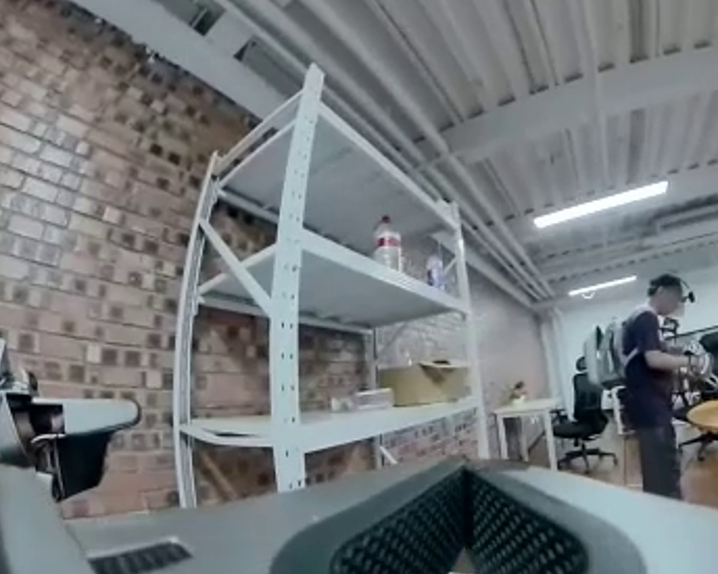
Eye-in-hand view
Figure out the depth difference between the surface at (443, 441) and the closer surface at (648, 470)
102 cm.
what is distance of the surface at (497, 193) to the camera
300 cm.
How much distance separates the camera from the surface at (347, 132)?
95 cm.
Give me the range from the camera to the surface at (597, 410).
241 cm.
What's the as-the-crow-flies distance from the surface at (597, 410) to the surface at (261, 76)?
392 cm.
